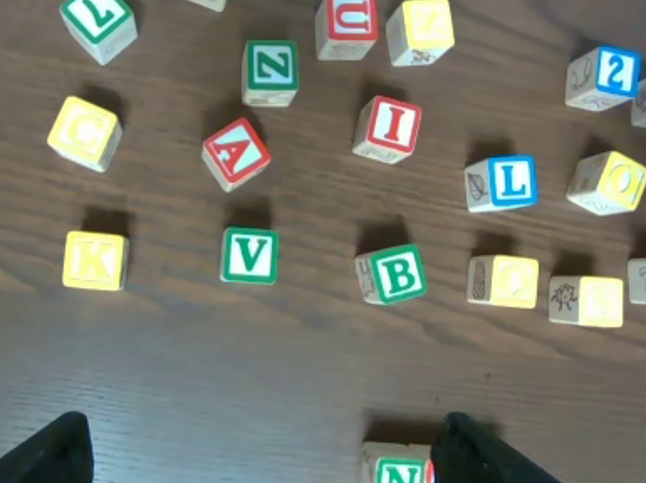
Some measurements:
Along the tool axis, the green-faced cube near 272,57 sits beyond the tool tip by 0.26 m.
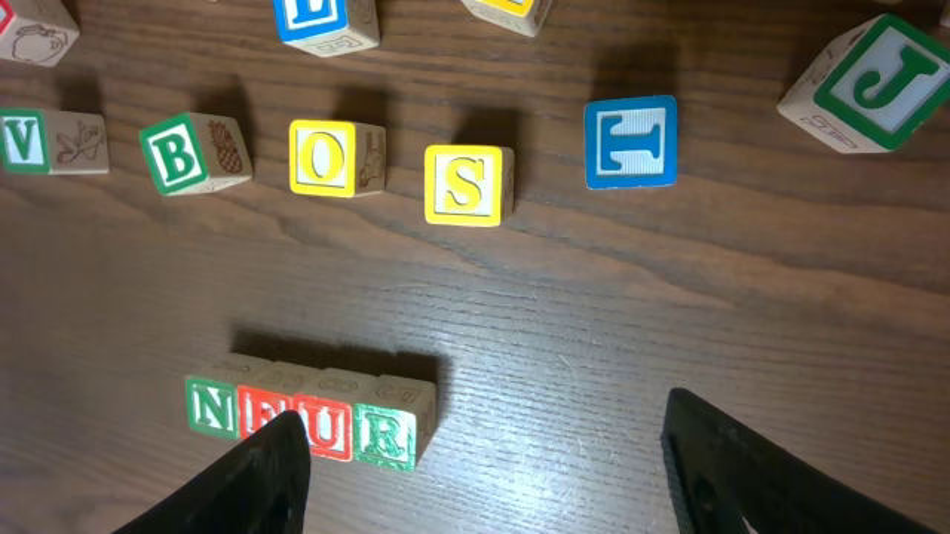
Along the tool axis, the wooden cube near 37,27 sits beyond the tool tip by 0.18 m.
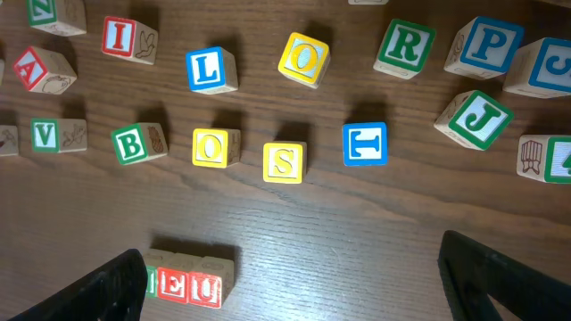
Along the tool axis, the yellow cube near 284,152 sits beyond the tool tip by 0.13 m.
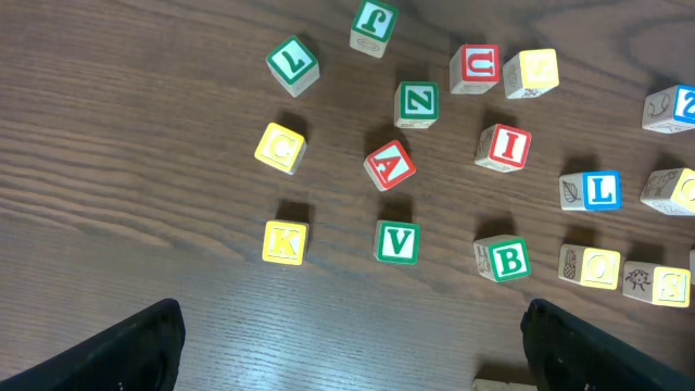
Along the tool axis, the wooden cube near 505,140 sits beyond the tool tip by 0.19 m.
